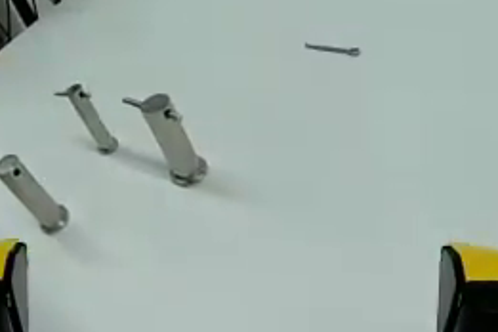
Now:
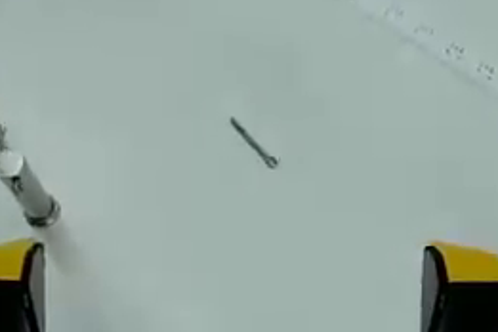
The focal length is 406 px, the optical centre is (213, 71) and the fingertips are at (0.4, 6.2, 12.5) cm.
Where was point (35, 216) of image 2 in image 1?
[185, 175]
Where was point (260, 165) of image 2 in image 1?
[346, 58]
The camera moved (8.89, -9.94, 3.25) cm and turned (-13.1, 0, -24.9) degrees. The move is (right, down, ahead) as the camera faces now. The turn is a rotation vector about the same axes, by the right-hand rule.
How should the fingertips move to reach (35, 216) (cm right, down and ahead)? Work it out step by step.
Same point in image 1: (185, 175)
Lens distortion: too large to triangulate
Depth ≈ 23.5 cm
Right of the camera ≈ -11.7 cm
Down from the camera ≈ 9.5 cm
Offset = (right, down, depth) - fingertips = (-11.7, 9.5, 23.5) - (0.4, 6.2, 12.5) = (-12.1, 3.3, 11.0) cm
Between the fingers? no
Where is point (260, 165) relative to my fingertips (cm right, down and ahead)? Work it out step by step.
Same point in image 1: (346, 58)
Lens distortion: small
Without the rotation = (346, 58) rotated by (13.1, 0, 24.9) degrees = (361, 25)
Parallax in y = 25 - 165 = -140 px
Pixels from centre = 25 - 71 = -46 px
Depth = (focal length * move down - pixels from centre * move ahead) / parallax = (406 * (-9.94) - (-46) * 3.25) / (-140) = (-4035.64 - (-149.5)) / (-140) = -3886.14 / (-140) = 27.8 cm
Right of the camera ≈ 3.3 cm
Down from the camera ≈ 6.6 cm
Offset = (right, down, depth) - fingertips = (3.3, 6.6, 27.8) - (0.4, 6.2, 12.5) = (2.9, 0.4, 15.3) cm
Between the fingers? no
